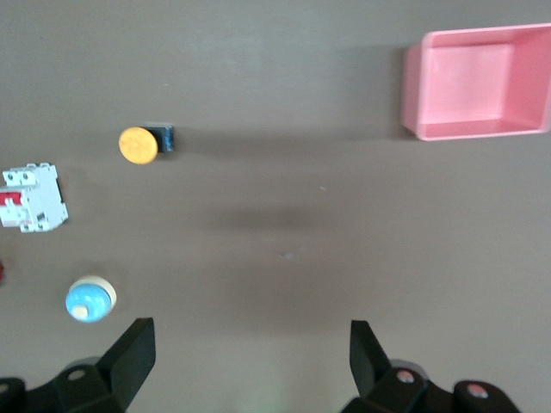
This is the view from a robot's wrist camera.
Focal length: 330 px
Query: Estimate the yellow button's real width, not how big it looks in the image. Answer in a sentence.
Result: Measured across, the yellow button comes to 4.0 cm.
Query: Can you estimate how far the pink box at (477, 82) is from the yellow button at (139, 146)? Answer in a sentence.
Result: The straight-line distance between the yellow button at (139, 146) and the pink box at (477, 82) is 41.5 cm.
